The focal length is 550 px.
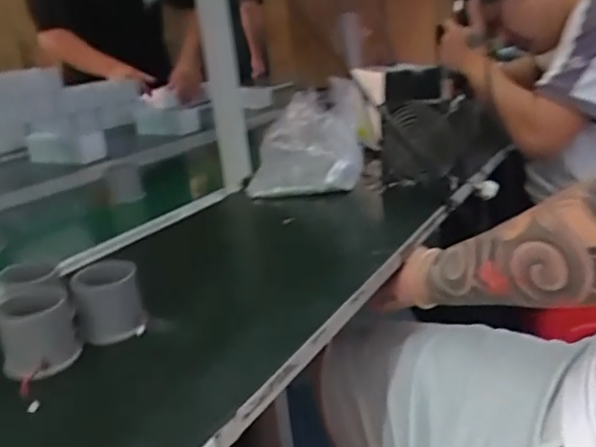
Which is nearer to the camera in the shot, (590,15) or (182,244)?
(182,244)

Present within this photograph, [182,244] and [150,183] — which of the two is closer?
[182,244]

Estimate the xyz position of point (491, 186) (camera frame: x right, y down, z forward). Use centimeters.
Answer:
(29.2, -5.5, 82.2)

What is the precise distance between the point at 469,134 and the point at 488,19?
225 mm

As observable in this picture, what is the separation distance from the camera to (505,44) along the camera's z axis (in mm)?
1122

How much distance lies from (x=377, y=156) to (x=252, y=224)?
327 millimetres

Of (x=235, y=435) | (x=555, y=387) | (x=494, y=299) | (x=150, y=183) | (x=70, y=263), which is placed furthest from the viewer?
(x=150, y=183)

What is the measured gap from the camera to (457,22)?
1065 millimetres

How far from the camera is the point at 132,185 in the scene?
892 millimetres

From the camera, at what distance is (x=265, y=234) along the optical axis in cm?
77.1

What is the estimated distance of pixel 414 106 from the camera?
0.771 metres

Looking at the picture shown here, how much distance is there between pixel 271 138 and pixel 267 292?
0.927 ft

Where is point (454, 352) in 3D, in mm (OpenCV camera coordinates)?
(165, 136, 576)

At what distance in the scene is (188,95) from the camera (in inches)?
81.81

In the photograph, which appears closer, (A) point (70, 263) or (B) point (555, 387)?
(B) point (555, 387)

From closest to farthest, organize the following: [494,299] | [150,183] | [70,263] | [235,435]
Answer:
[235,435] < [494,299] < [70,263] < [150,183]

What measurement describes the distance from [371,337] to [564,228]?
0.324 m

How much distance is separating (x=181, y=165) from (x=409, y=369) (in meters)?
0.829

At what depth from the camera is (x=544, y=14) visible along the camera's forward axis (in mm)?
1121

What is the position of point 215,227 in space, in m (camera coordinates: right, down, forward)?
(-0.111, 0.006, 0.753)

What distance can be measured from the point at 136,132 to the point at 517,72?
93.6cm

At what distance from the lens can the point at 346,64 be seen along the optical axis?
1.687 m

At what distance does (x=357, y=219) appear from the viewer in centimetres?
79.6
